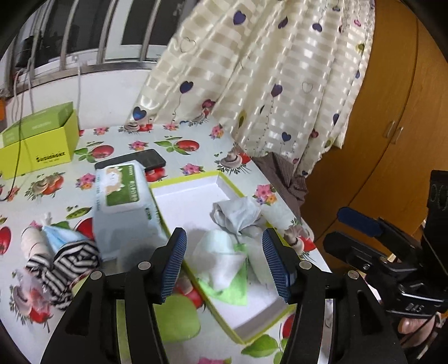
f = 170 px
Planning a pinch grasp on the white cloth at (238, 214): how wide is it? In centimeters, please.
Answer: roughly 6.8 centimeters
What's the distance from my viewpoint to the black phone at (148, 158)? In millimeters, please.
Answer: roughly 375 millimeters
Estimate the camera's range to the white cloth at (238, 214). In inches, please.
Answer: roughly 10.1 inches
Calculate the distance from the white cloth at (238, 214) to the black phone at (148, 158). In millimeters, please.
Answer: roughly 255 millimeters
